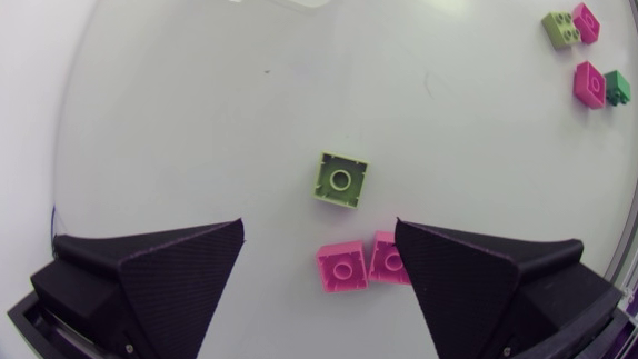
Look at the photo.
How far does pixel x=424, y=80 lie from the point of view of this shot? (Unit: m) Just the number. 0.160
Identify the one closer to the camera: pixel x=186, y=206 or the red brick at x=361, y=265. red brick at x=361, y=265
Is the separation between the lime brick at x=342, y=180 and the camera under 0.1 meters? Reply YES or NO. NO
